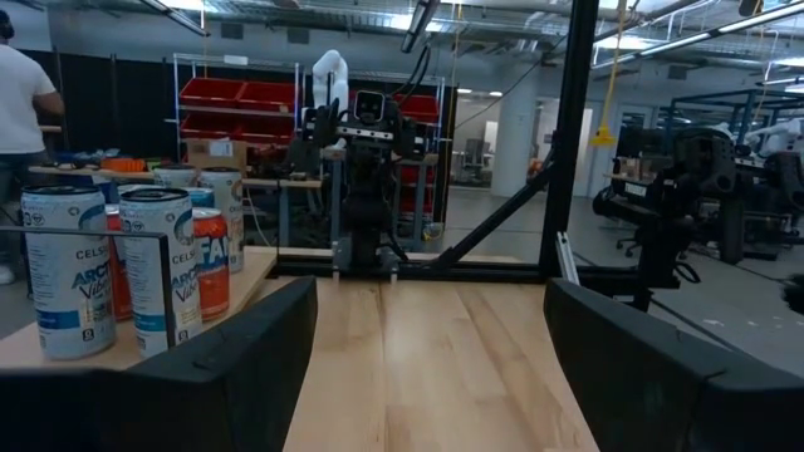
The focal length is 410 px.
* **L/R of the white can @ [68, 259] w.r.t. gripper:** Left
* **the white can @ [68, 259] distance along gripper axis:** 22.2 centimeters
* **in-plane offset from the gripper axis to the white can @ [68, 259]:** Left by 30.3 centimeters and down by 8.7 centimeters
